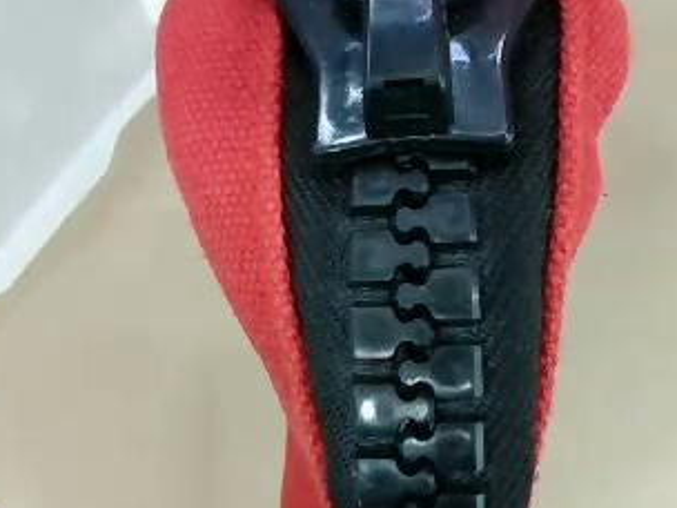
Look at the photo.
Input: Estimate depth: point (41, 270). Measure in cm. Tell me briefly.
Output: The z-distance from the camera to point (41, 270) is 40.0 cm.
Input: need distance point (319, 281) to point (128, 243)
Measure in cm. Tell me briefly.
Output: A straight line from point (319, 281) to point (128, 243) would be 33.4 cm long.
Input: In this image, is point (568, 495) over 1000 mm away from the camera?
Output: no
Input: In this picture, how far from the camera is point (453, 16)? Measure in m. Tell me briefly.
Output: The depth of point (453, 16) is 0.080 m.
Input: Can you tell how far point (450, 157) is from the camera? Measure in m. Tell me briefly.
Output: Point (450, 157) lies at roughly 0.073 m from the camera.
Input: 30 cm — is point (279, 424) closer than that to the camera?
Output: no
